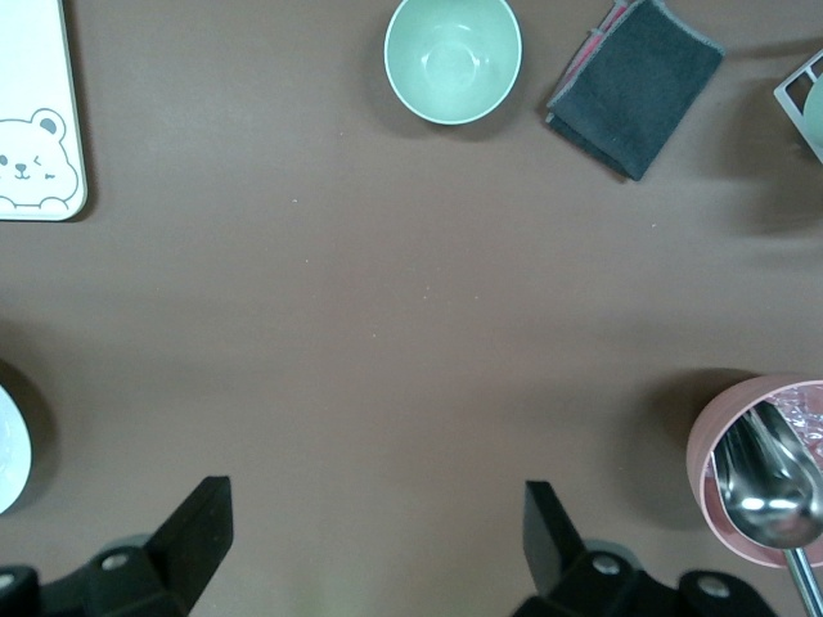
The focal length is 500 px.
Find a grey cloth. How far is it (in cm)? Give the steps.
Position in the image: (626, 99)
Opposite edges: (590, 54), (682, 117)
Size in pixels = sqrt((682 - 590)^2 + (117 - 54)^2) = 112 px
Physical size ≈ 11.0 cm
Depth = focal length * physical size / size in pixels = 500 * 11.0 / 112 = 49.1 cm
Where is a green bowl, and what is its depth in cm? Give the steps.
Position in the image: (453, 52)
Opposite edges: (385, 62), (520, 62)
Size in pixels = 520 - 385 = 135 px
Physical size ≈ 12.4 cm
Depth = focal length * physical size / size in pixels = 500 * 12.4 / 135 = 45.9 cm
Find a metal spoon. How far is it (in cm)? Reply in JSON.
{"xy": [769, 481], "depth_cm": 49.5}
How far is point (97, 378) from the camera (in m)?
0.57
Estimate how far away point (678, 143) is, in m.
0.49
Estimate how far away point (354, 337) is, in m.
0.55
